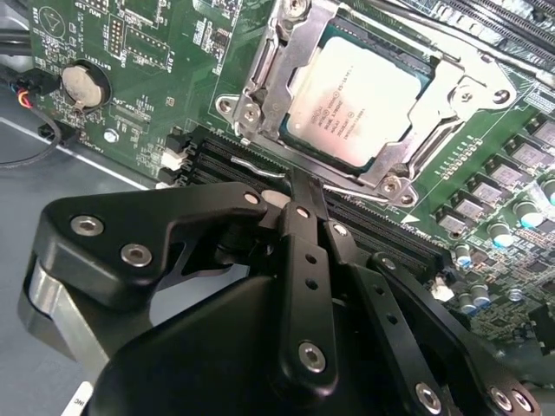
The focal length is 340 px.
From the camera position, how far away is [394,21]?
117 millimetres

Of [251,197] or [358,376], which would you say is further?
[251,197]

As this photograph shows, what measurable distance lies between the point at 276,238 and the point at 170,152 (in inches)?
3.06

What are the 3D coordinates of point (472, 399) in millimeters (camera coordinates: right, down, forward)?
(45, 45, 79)

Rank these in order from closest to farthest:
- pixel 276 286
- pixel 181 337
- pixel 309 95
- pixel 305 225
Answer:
pixel 181 337 → pixel 276 286 → pixel 305 225 → pixel 309 95

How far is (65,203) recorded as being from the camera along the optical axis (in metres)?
0.07

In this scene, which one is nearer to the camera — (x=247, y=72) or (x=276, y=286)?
(x=276, y=286)

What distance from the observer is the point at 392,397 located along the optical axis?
66mm

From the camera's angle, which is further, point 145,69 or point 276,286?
point 145,69

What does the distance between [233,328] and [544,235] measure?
6.28 inches

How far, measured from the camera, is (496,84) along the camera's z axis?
0.12 metres

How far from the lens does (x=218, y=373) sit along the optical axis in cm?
6.0

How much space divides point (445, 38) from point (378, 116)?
1.33 inches

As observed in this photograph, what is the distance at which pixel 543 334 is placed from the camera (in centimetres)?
17.7

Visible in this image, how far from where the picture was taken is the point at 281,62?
0.13 meters

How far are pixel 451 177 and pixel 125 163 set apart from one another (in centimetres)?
16.8

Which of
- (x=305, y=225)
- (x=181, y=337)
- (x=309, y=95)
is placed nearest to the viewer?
(x=181, y=337)

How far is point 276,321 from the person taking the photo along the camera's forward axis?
70 mm

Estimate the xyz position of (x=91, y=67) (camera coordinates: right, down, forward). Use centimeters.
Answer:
(-8.5, -6.4, 15.7)

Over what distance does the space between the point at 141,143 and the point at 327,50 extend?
0.11 meters

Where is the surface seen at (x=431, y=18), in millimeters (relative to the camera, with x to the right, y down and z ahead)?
(53, -64, 115)

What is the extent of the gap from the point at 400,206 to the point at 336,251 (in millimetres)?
71

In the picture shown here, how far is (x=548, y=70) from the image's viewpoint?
0.386 ft
